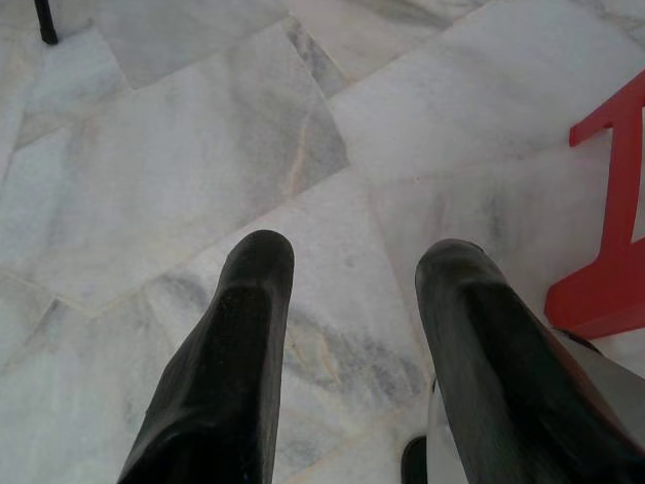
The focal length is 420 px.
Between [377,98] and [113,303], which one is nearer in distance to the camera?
[113,303]

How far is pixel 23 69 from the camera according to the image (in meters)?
0.741

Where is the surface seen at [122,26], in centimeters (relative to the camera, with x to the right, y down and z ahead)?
(-37.1, -40.1, 76.7)

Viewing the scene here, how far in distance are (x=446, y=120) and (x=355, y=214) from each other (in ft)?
0.703

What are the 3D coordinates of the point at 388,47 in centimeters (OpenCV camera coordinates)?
(11.3, -33.0, 70.3)

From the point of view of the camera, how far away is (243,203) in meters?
0.614

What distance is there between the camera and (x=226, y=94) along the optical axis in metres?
0.687

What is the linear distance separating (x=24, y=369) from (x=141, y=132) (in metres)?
0.382

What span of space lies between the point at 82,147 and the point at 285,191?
0.345 m

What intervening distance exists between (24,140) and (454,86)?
2.332 feet

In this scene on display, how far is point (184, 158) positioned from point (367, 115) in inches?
11.60

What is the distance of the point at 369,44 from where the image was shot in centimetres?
70.7

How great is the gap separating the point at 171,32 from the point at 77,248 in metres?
0.424

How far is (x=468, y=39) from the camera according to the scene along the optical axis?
2.317 feet

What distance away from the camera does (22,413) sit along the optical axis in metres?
0.530

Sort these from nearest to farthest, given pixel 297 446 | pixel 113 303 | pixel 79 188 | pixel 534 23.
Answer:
pixel 297 446
pixel 113 303
pixel 79 188
pixel 534 23

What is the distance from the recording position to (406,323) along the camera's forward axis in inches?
21.41

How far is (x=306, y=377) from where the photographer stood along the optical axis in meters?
0.526

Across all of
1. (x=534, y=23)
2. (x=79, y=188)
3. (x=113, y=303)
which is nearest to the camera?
(x=113, y=303)

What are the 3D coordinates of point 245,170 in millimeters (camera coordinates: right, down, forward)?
(-117, -110, 634)

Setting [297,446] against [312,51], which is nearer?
[297,446]

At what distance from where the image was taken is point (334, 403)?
20.25 inches
